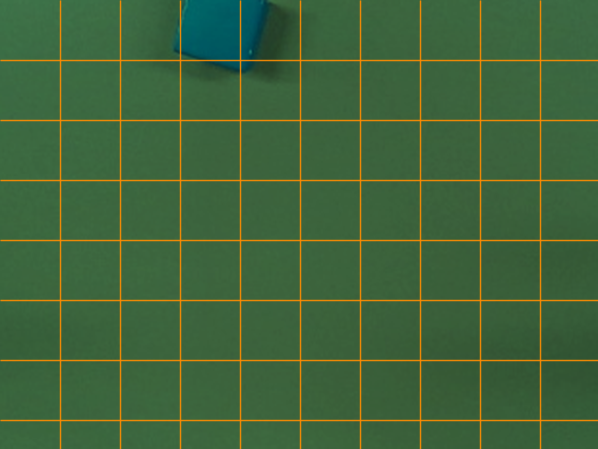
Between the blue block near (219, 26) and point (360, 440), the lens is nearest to the blue block near (219, 26).
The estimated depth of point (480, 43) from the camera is 20.5 inches.
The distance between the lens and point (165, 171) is 21.7 inches.
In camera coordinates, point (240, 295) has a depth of 22.4 inches.
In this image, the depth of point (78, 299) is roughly 22.7 inches.
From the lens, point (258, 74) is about 21.0 inches away.
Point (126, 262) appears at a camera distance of 22.4 inches.
